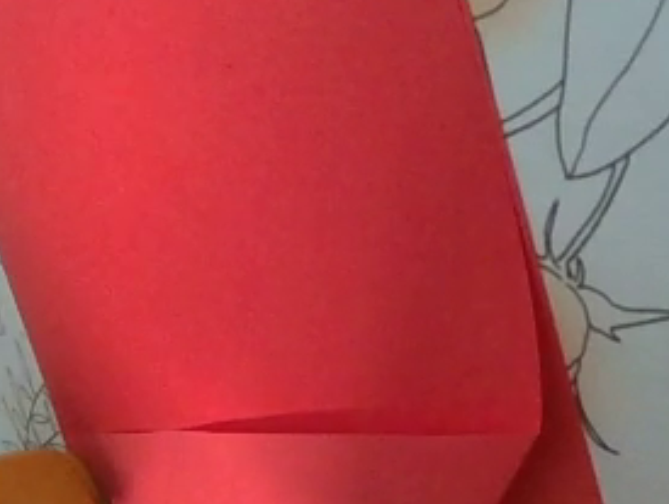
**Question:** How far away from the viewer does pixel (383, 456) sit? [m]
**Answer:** Somewhere near 0.099 m.

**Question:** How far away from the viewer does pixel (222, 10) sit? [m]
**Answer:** Somewhere near 0.100 m.

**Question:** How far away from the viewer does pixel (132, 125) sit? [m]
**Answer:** Somewhere near 0.117 m.

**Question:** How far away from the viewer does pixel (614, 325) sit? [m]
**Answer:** Somewhere near 0.076 m.

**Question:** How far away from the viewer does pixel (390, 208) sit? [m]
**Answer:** Somewhere near 0.090 m.

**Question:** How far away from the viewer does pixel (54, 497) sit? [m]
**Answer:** Somewhere near 0.134 m.

